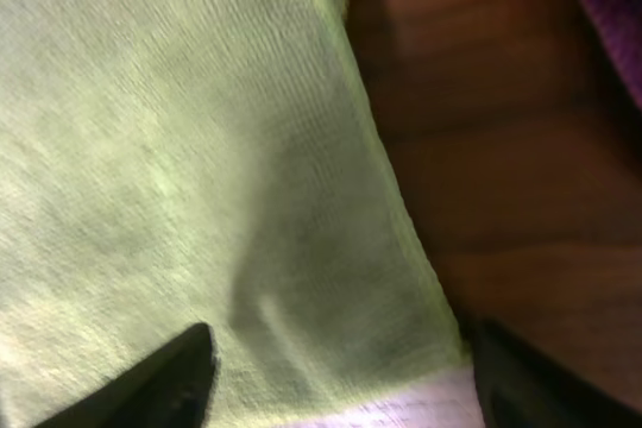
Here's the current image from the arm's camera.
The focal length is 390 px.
Q: Tell me whether the cloth located at <182, 201> sits left of the fingers. Answer in JSON.
A: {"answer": true}
Q: For the cloth located at <182, 201>, give the up-or-down offset from the gripper's boresight in the wrist image. [centimeters] Answer in JSON. Use signs: + is up.
A: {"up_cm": 2.8}
Q: fingertips to the cloth located at <182, 201>, forward component along the gripper's pointing direction only in centimeters? Answer in JSON.
A: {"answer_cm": 2.9}
